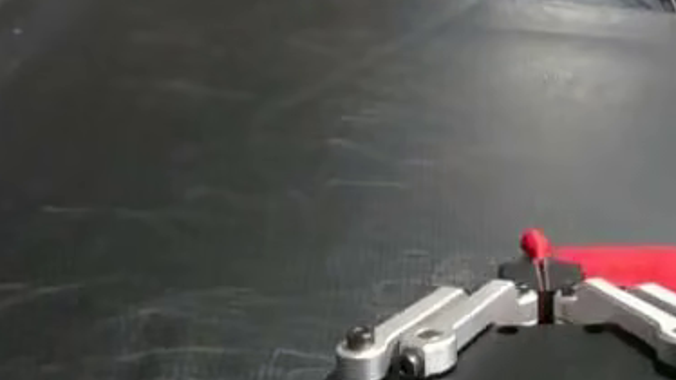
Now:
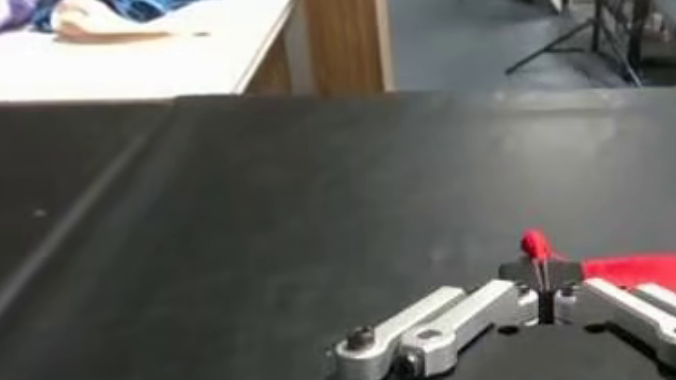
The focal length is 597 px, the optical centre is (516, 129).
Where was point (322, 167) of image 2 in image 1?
[275, 91]
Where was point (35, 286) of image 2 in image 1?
out of view
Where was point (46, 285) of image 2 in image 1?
out of view
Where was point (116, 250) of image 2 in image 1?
out of view
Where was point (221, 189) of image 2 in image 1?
[99, 110]
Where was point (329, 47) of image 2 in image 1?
out of view
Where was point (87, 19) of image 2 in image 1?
out of view
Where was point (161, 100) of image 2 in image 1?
out of view
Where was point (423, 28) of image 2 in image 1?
out of view
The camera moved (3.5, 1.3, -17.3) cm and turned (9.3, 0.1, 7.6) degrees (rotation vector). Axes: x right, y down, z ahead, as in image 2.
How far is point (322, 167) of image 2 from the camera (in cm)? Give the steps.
Same point in image 1: (275, 91)
Lens distortion: small
Corrected for the turn = (275, 91) rotated by (-9.3, -0.1, -7.6) degrees = (276, 221)
Parallax in y = 221 - 167 = 54 px
Pixels from centre = 221 - 129 = 92 px
Depth = (focal length · move down - pixels from centre · move ahead) / parallax = (597 · 1.3 - 92 · (-17.3)) / 54 = (776.1 - (-1591.6)) / 54 = 2367.7 / 54 = 43.8 cm
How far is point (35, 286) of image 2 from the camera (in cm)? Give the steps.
Same point in image 1: out of view, so can't triangulate
Estimated depth ≈ 33.1 cm
